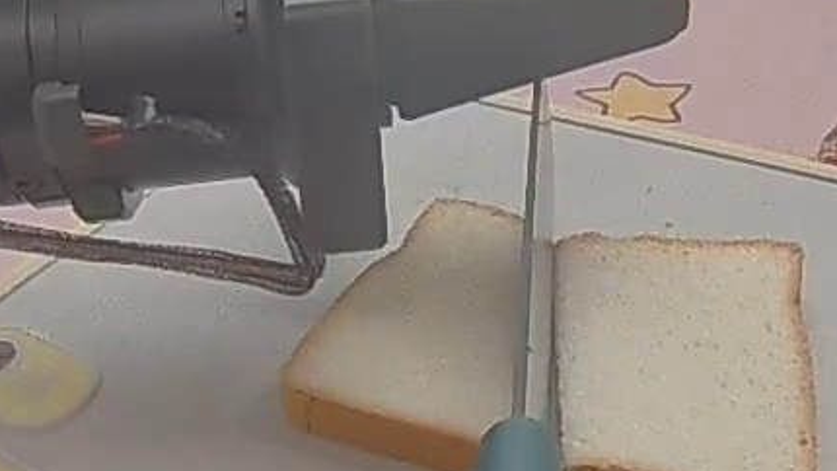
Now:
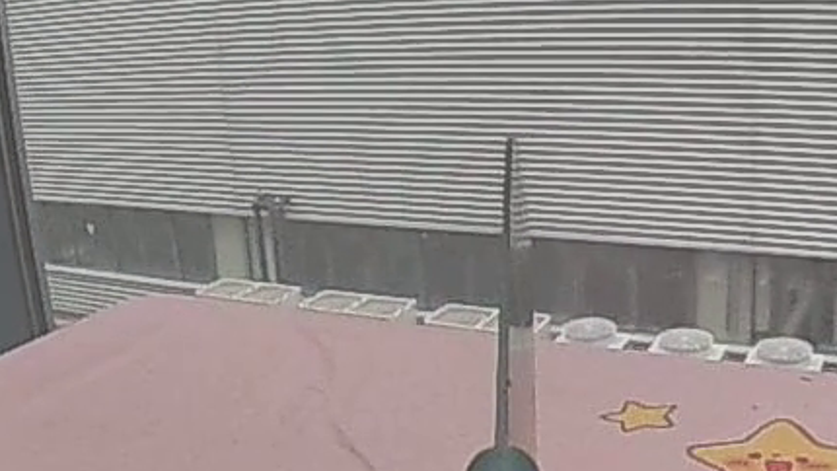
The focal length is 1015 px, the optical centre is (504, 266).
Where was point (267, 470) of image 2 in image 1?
hidden
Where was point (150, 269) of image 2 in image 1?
out of view
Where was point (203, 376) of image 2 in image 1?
out of view
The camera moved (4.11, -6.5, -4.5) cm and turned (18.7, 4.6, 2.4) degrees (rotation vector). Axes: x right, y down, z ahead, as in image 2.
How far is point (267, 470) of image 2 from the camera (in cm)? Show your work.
Same point in image 1: hidden, so can't triangulate
Depth by eye ≈ 46.7 cm
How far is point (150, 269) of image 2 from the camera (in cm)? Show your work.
Same point in image 1: out of view, so can't triangulate
Depth by eye ≈ 135.8 cm
